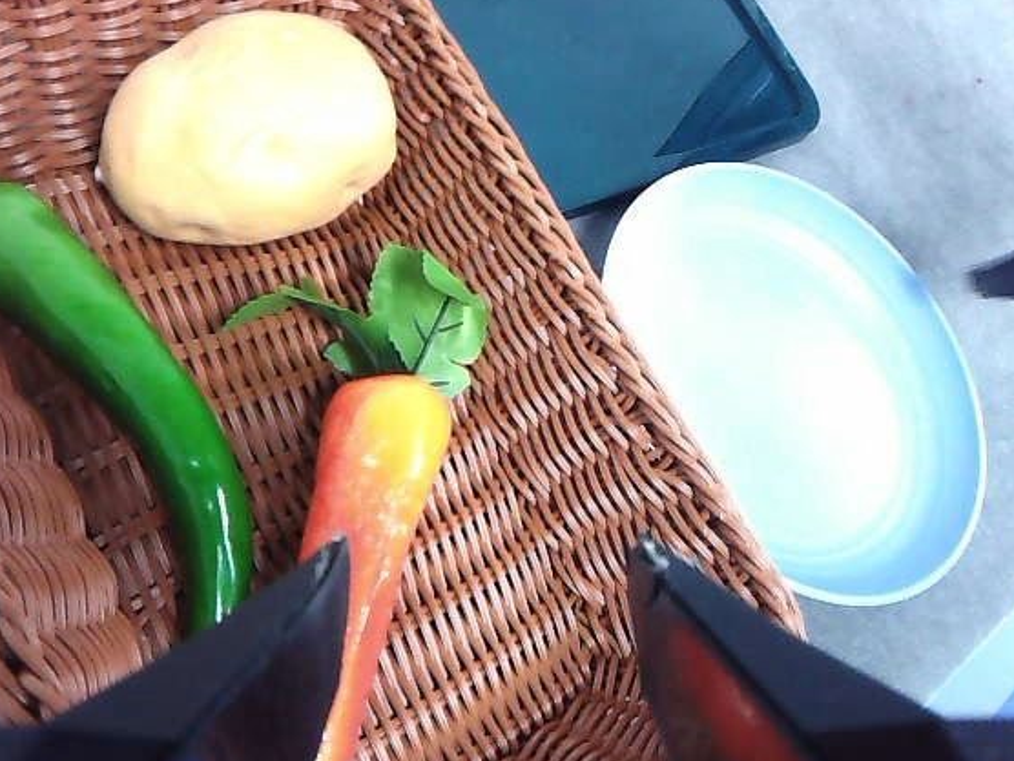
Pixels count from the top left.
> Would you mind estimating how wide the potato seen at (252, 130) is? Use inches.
Maybe 3.3in.
